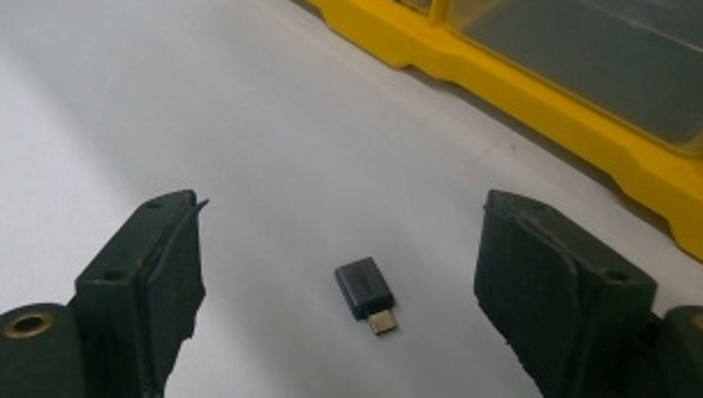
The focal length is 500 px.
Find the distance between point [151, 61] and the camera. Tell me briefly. The camera sees point [151, 61] at a depth of 254 millimetres.
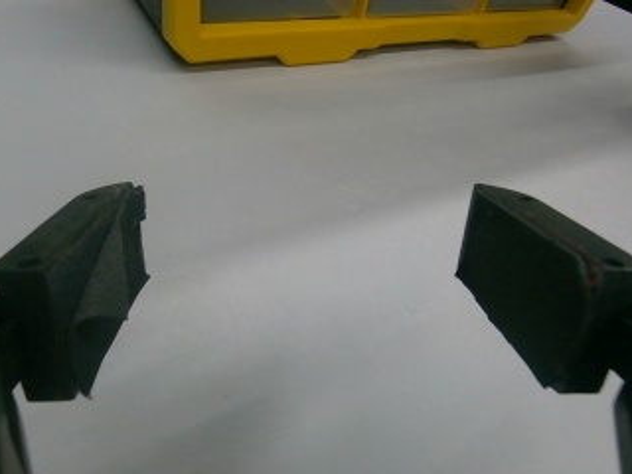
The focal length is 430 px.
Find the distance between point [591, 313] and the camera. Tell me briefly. The camera sees point [591, 313] at a depth of 75 millimetres.
